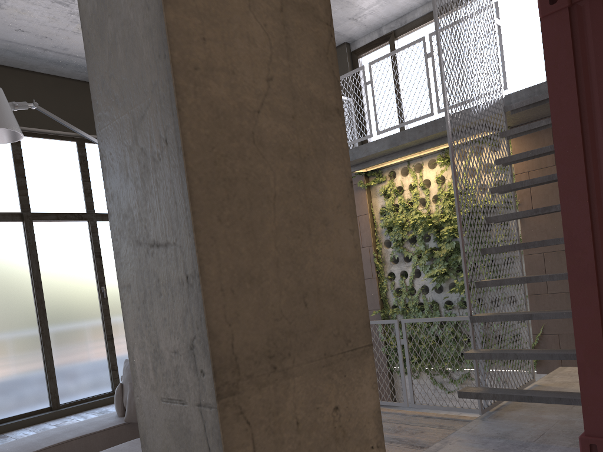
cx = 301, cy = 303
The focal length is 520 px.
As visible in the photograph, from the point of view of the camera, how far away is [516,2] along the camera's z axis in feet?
20.9

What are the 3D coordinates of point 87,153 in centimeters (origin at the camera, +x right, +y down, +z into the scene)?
(-346, -243, 835)

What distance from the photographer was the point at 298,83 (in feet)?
4.07

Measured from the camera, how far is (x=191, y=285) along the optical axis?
1024mm

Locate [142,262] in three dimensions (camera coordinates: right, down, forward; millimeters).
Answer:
(-353, -92, 1144)

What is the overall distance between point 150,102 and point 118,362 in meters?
8.05

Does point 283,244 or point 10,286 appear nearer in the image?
point 283,244

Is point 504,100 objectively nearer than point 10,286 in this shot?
Yes

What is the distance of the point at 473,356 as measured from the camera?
14.5 ft

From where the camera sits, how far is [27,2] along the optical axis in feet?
19.5

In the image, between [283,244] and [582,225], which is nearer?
[283,244]

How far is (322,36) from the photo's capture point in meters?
1.32

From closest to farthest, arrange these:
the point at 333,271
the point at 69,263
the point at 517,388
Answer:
1. the point at 333,271
2. the point at 517,388
3. the point at 69,263

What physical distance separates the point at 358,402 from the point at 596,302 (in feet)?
8.28

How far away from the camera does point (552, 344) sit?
250 inches

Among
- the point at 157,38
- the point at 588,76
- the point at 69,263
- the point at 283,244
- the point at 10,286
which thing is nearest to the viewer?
the point at 157,38

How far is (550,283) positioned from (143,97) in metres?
6.19

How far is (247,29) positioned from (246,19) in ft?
0.07

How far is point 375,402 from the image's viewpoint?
138 cm

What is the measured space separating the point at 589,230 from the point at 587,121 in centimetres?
66

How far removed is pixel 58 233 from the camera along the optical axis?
793 centimetres

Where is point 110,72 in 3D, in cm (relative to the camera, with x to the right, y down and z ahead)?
(-42, -51, 114)

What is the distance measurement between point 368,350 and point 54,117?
447 centimetres
